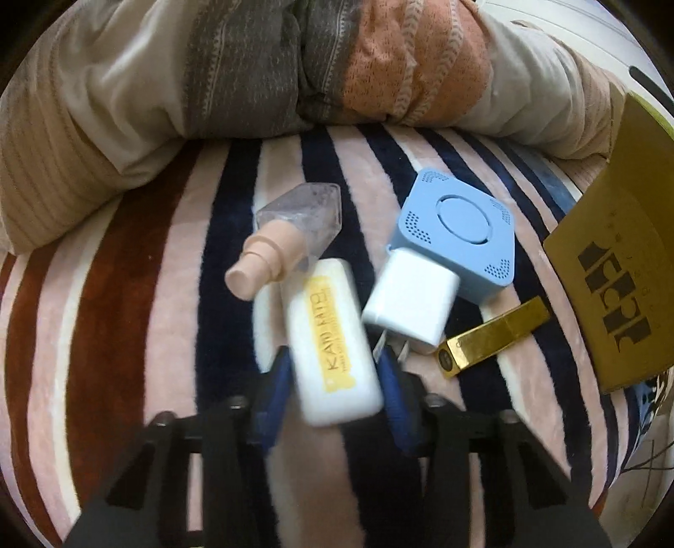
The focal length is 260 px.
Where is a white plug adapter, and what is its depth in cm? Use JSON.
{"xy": [410, 295], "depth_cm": 12.5}
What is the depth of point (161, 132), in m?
0.139
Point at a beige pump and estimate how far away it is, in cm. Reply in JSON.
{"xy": [286, 235], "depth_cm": 11.0}
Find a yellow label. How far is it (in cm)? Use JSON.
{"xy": [332, 342], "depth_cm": 11.6}
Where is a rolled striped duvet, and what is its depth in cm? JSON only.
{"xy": [294, 71], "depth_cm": 16.0}
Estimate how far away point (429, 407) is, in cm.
7.6
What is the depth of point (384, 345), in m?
0.123
